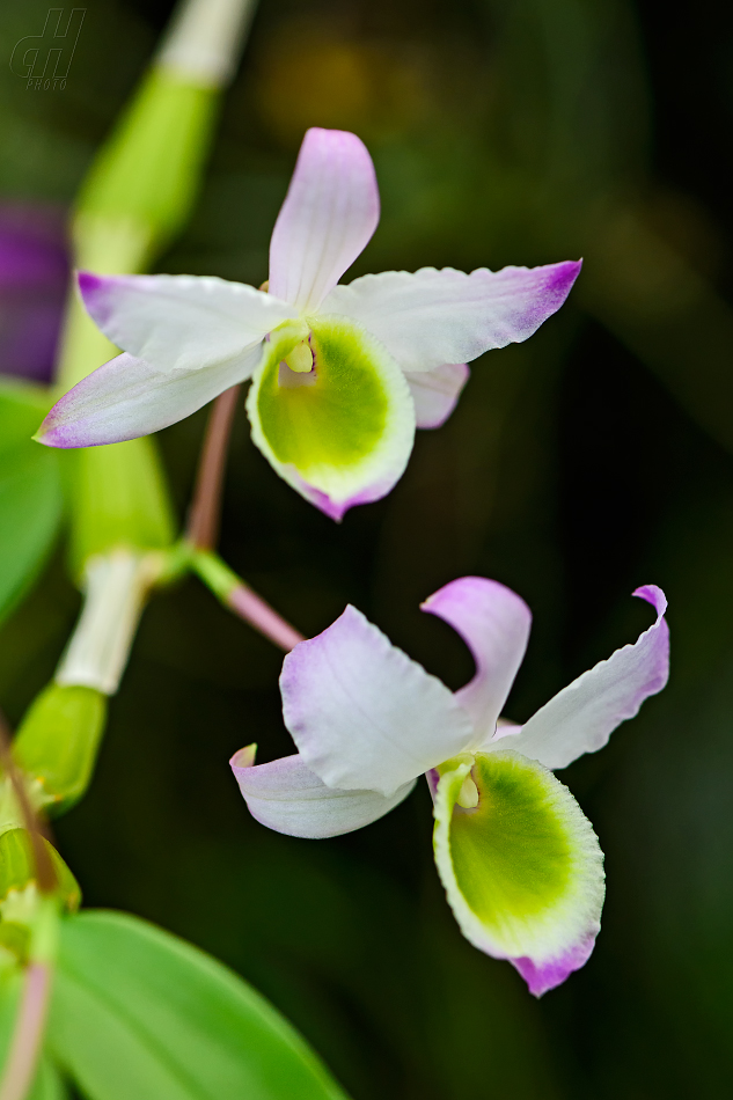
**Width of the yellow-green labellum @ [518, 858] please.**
15mm

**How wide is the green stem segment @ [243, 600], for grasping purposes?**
3mm

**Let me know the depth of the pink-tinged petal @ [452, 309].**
133mm

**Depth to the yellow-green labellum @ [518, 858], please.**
138mm

